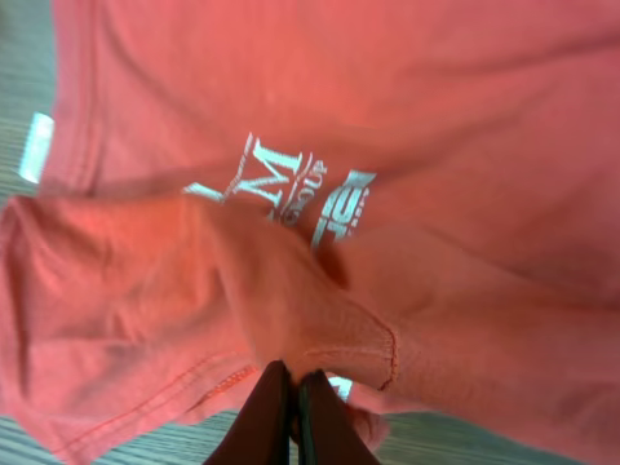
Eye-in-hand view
Operator: In this image, is the spot at pixel (x=274, y=404) over 16 cm away from the camera?
Robot: no
Operator: I'd like the distance from the camera to the spot at pixel (x=83, y=82). Reply in plain English.
Robot: The depth of the spot at pixel (x=83, y=82) is 20.3 cm.
Operator: Find the depth of the spot at pixel (x=416, y=215). Reply in plain English.
Robot: The spot at pixel (x=416, y=215) sits 20.1 cm from the camera.
Operator: What's the as-the-crow-flies distance from the spot at pixel (x=274, y=404) to the spot at pixel (x=416, y=215)? Reply in plain English.
Robot: Measured in 3D, the distance from the spot at pixel (x=274, y=404) to the spot at pixel (x=416, y=215) is 14.6 cm.
Operator: Estimate how far from the lens the spot at pixel (x=138, y=297) is. Reply in plain English.
Robot: The spot at pixel (x=138, y=297) has a depth from the camera of 19.6 cm.
